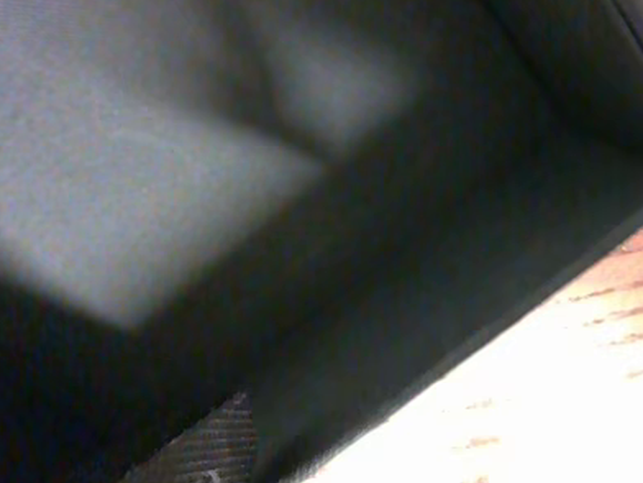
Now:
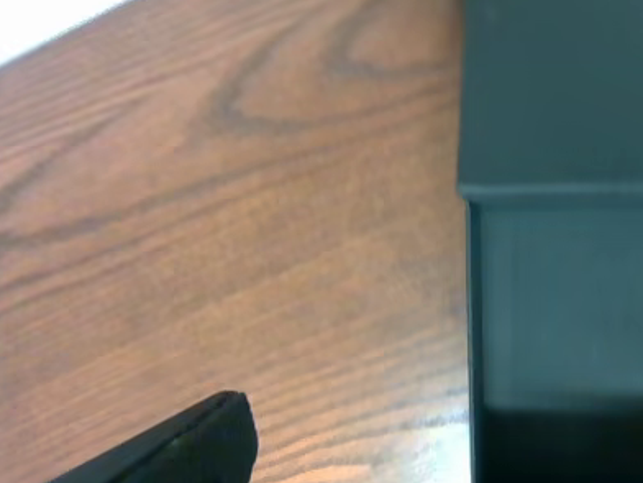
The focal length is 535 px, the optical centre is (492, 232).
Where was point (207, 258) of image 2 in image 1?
out of view
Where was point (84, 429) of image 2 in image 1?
out of view
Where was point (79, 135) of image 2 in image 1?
out of view
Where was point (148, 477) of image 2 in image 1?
on the gripper
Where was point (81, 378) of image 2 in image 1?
out of view
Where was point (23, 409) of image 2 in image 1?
out of view
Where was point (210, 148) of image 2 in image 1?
out of view
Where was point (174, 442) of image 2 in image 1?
on the gripper
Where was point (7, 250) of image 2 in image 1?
out of view
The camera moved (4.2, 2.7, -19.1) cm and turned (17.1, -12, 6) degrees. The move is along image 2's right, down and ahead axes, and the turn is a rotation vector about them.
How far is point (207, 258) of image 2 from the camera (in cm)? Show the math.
Match in image 1: out of view, so can't triangulate
Estimated depth ≈ 35.6 cm
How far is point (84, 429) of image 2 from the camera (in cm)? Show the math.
Match in image 1: out of view, so can't triangulate
Estimated depth ≈ 36.3 cm
